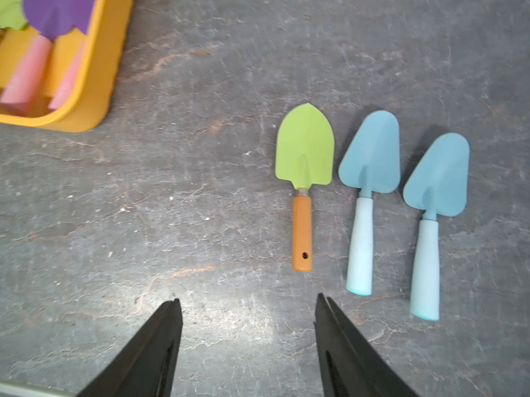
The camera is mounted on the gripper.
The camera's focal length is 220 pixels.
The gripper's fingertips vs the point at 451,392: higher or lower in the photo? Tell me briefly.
In the photo, the gripper's fingertips appear higher than the point at 451,392.
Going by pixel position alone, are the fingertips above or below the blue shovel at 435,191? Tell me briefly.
In the camera image, the fingertips are below the blue shovel at 435,191.
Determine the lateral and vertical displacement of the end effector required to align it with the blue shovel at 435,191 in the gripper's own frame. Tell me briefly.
It's 229 millimetres to the right and 30 millimetres down.
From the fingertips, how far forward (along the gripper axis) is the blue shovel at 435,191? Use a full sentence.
The approach-axis offset between the TCP and the blue shovel at 435,191 is 181 millimetres.
